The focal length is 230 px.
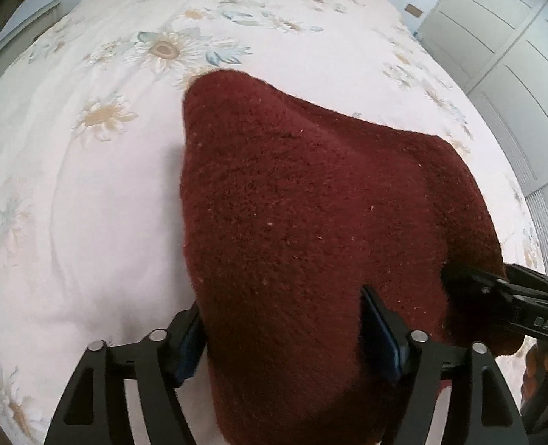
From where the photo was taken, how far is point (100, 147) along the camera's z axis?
150mm

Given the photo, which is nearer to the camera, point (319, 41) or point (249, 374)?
point (249, 374)

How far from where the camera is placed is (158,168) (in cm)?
15.7

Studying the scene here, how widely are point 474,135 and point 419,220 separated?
46.6 centimetres

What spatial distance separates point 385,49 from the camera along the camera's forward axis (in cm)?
42.0

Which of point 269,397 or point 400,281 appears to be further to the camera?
point 400,281

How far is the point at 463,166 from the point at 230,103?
182mm

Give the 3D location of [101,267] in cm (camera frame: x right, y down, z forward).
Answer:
(-11.6, 2.9, 12.1)

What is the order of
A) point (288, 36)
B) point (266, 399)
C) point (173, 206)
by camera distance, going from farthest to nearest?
point (288, 36) > point (173, 206) > point (266, 399)

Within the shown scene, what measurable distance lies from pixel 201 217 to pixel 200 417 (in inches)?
4.80

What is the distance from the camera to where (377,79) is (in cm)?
30.3

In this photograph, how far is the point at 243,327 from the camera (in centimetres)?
8.0

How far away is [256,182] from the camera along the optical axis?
95 millimetres

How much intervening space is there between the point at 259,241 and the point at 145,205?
4.10 inches

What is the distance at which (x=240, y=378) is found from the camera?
0.075m

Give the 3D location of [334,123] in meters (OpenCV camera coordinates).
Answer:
(0.042, -0.071, 0.151)

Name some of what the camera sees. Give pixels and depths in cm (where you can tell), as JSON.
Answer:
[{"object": "floral bedspread", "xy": [95, 198], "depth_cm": 13.5}, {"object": "dark red knitted garment", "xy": [304, 214]}]

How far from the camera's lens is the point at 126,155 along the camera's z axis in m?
0.154
